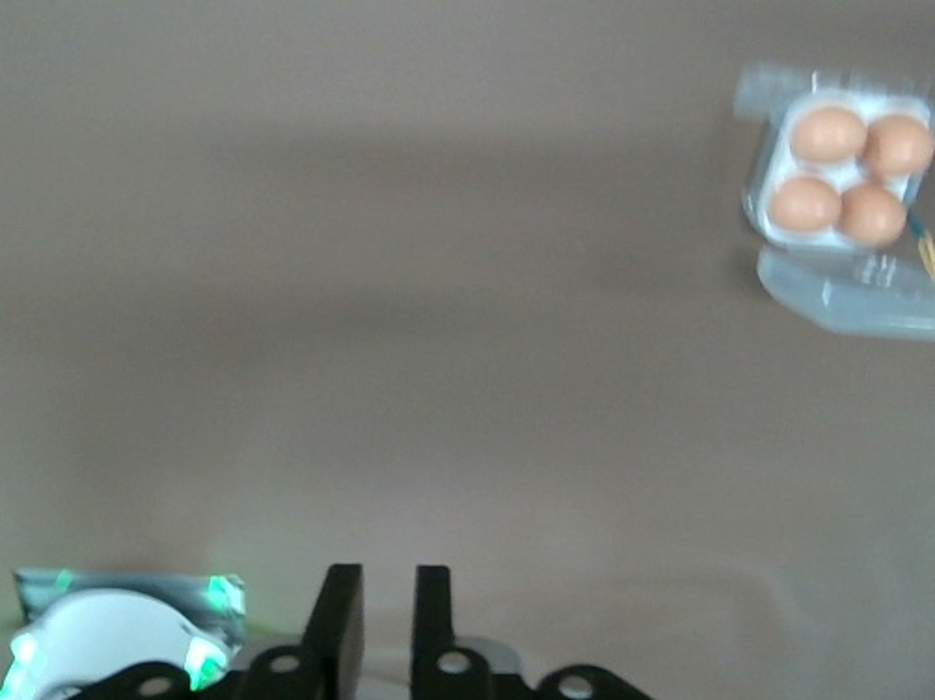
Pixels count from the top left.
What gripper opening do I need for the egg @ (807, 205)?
approximately 4.4cm
